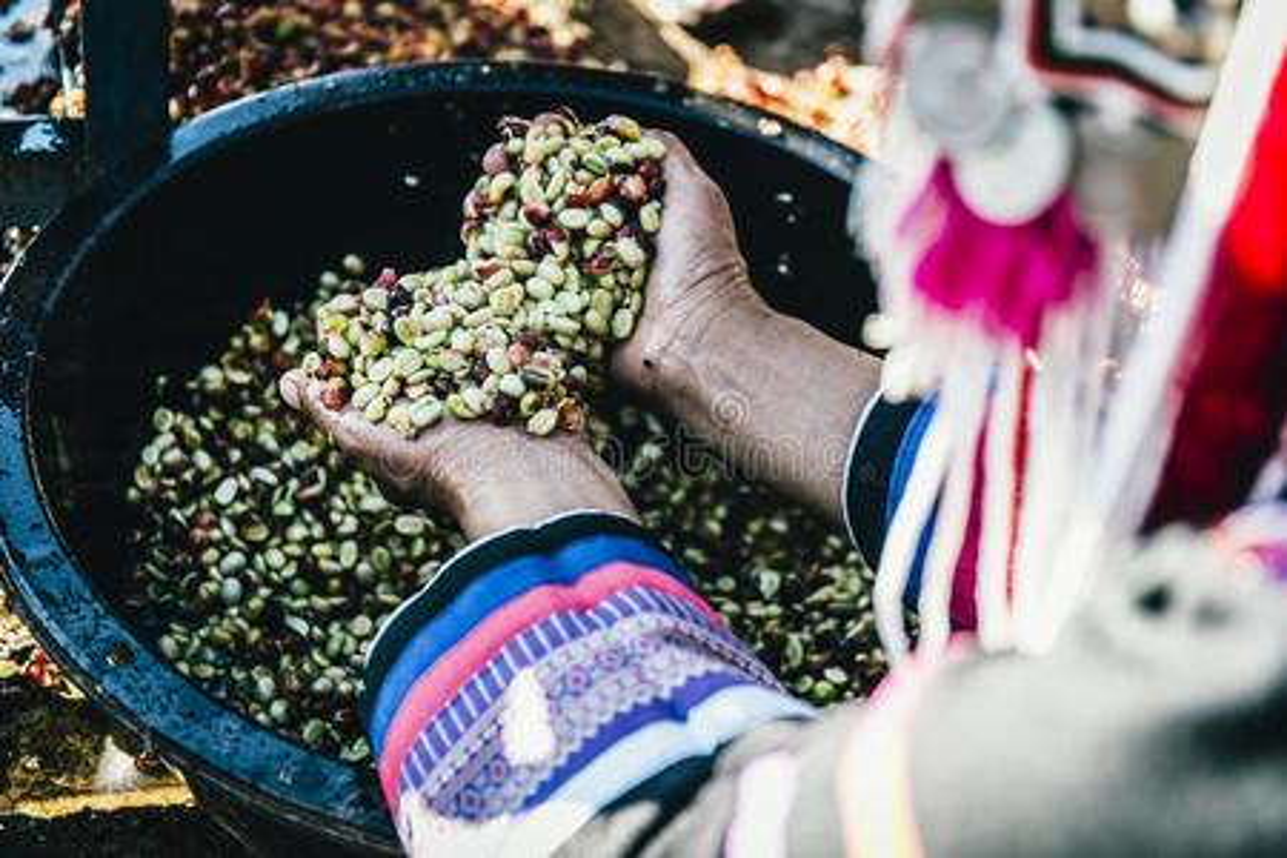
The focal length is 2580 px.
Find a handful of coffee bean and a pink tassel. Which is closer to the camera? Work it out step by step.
Handful of coffee bean: at (507, 287), depth: about 130.6 cm
Pink tassel: at (996, 261), depth: about 84.1 cm
Compare the depths: 84.1 < 130.6
Closer: pink tassel
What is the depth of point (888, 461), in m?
1.207
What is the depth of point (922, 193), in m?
0.844
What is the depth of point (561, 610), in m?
1.014
